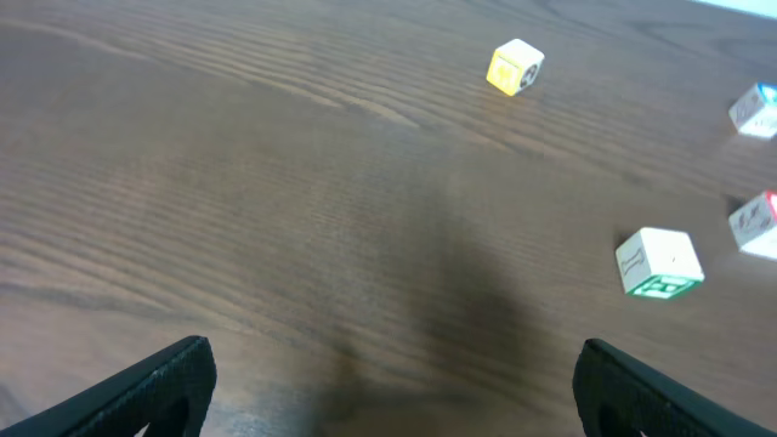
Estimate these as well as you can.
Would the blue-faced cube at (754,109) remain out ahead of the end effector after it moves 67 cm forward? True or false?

false

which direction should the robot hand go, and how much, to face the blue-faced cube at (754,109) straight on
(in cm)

right 30.8 cm; up 1.0 cm

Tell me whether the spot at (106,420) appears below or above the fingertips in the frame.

below

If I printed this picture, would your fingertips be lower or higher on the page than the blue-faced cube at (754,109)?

lower

